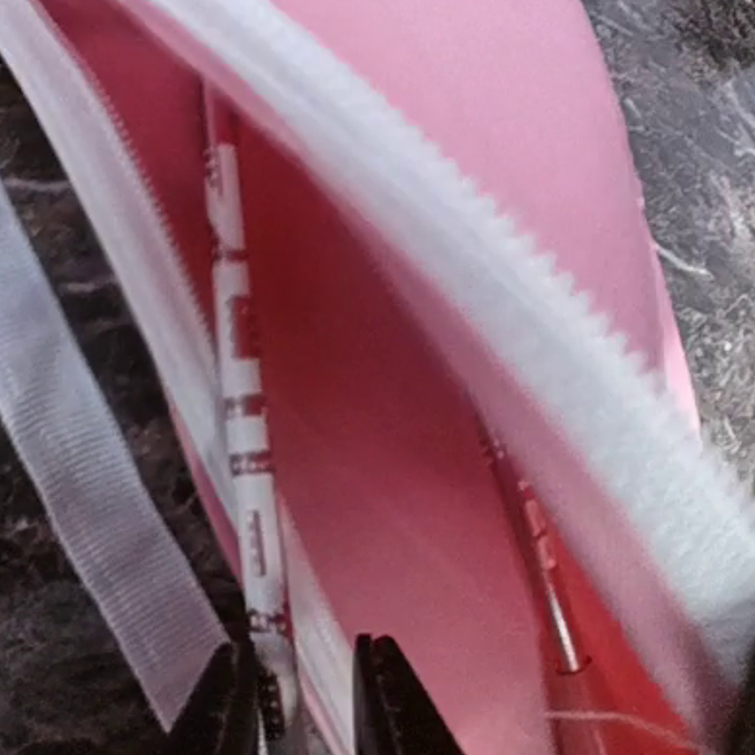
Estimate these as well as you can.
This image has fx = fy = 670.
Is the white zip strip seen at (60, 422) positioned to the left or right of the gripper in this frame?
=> Left
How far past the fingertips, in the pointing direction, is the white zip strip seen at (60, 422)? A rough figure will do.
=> 0.03 metres
